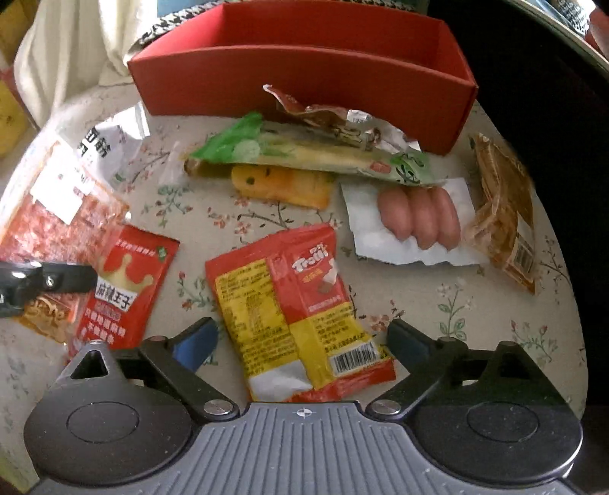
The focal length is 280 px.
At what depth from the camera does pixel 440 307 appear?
0.512ft

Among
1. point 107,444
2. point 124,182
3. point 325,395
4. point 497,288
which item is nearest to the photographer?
point 107,444

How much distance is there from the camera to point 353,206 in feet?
0.57

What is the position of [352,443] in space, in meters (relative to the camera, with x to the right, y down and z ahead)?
(0.009, 0.036, 0.046)

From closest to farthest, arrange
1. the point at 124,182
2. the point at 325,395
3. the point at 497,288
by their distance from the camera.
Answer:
1. the point at 325,395
2. the point at 497,288
3. the point at 124,182

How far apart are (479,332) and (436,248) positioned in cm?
6.1

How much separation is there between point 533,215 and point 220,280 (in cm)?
24.3

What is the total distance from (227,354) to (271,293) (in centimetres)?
4.3

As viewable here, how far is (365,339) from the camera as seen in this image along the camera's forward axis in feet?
0.43

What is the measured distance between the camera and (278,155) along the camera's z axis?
17.6cm

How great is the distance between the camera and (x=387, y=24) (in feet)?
0.78

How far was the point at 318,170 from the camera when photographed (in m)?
0.18

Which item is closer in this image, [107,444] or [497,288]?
[107,444]

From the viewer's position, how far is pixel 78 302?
0.445 ft

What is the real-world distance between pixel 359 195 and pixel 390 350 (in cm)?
9.7

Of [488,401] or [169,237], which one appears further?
[169,237]

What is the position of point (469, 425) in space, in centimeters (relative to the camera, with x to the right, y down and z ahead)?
(3.5, 3.6, 4.5)

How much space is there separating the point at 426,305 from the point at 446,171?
0.11 metres

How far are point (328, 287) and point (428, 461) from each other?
0.10 m

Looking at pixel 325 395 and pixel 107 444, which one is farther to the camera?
pixel 325 395

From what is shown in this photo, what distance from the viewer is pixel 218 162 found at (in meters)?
0.18

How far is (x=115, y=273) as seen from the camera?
15.3 cm

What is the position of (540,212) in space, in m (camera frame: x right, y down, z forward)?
(0.202, -0.038, 0.179)
